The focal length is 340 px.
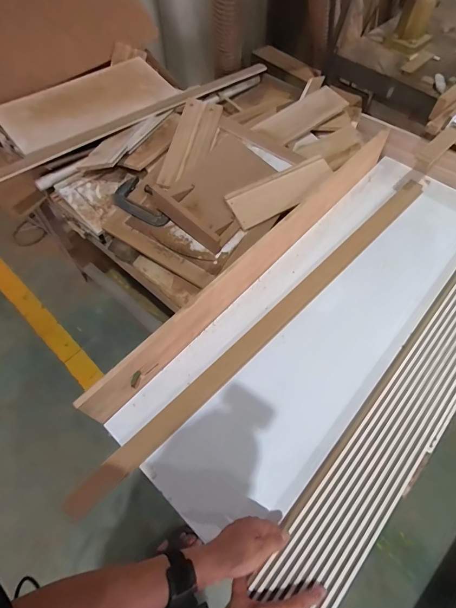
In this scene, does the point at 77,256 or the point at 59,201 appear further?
the point at 77,256

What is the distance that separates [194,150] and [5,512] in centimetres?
172.6

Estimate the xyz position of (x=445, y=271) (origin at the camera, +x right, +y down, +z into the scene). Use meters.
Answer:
(0.613, -0.092, 0.947)

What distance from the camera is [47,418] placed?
1.711 metres

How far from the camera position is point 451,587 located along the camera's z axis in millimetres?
1241

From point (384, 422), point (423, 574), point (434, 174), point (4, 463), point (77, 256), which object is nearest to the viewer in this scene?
point (384, 422)

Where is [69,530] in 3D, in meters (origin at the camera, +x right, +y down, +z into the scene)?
(-0.607, 0.863, 1.283)

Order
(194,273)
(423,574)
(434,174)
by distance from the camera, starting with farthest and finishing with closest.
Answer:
(423,574), (434,174), (194,273)

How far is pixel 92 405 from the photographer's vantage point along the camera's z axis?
65.6cm

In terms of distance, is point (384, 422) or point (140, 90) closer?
point (384, 422)

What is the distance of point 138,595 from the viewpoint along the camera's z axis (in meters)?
0.415

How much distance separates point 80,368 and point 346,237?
1.505 metres

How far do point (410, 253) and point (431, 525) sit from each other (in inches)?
45.76

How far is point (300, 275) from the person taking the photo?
3.034ft

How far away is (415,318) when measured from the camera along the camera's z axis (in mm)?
871

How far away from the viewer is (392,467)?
662 mm

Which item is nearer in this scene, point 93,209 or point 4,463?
point 93,209

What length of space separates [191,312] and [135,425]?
0.900 feet

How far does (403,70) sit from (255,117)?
0.569 meters

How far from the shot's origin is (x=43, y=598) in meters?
0.370

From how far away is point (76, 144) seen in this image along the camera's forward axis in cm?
111.6

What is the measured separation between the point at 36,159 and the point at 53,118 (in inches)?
14.84

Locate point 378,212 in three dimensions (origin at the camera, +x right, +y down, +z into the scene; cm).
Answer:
(46.1, -28.0, 103.1)
